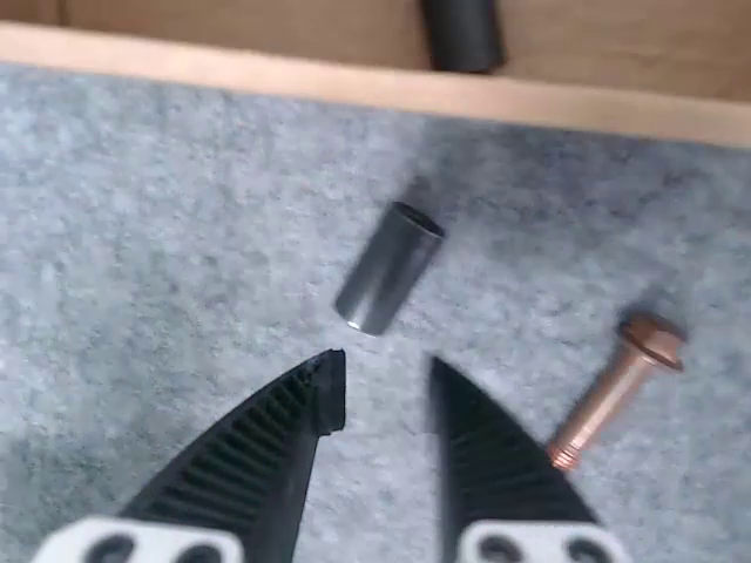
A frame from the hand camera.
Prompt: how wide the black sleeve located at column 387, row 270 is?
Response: 0.7 inches.

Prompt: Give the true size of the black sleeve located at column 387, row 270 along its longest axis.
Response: 1.5 inches.

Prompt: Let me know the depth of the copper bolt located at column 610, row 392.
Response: 6.0 inches.

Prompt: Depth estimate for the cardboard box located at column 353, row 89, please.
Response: 3.0 inches.

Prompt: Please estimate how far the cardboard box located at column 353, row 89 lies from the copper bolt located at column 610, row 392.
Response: 4.7 inches.

